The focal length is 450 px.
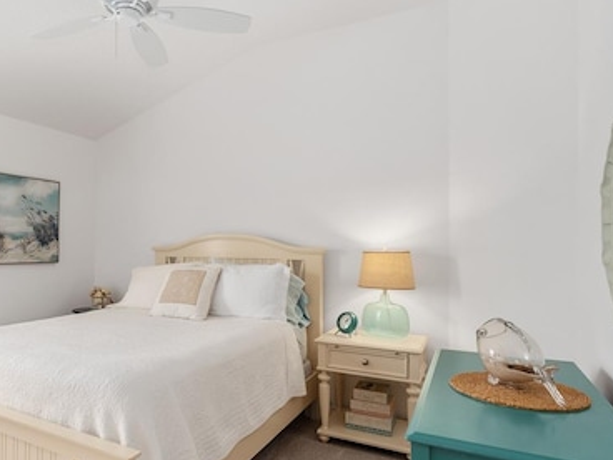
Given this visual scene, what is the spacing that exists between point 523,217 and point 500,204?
0.15 m

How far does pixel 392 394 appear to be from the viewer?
3.17m

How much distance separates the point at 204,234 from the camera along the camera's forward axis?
383 centimetres

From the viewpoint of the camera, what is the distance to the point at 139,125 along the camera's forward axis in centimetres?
415

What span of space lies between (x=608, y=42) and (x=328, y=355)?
2.07 metres

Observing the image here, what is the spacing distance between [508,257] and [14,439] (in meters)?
2.75

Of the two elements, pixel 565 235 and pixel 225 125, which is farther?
pixel 225 125

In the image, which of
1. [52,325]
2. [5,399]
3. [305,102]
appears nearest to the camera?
[5,399]

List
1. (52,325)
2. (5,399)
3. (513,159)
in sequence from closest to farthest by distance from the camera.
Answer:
(5,399)
(52,325)
(513,159)

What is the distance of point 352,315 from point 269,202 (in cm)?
114

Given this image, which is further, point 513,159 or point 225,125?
point 225,125

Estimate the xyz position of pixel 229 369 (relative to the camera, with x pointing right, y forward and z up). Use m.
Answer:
(-0.39, 2.14, -0.68)

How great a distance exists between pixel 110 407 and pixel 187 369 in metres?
0.39

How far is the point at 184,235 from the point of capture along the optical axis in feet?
12.8

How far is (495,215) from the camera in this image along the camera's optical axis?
2.96 meters

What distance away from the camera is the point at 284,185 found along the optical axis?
3611mm

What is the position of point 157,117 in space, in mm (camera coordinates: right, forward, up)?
(-1414, 4068, 1057)

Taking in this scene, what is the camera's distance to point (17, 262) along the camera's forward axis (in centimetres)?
350

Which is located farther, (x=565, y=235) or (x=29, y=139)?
(x=29, y=139)

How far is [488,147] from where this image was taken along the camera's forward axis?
118 inches

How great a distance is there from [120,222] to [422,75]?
9.60 feet

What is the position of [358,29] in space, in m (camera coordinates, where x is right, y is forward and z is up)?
(0.34, 3.43, 1.45)

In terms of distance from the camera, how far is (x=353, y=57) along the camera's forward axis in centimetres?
345
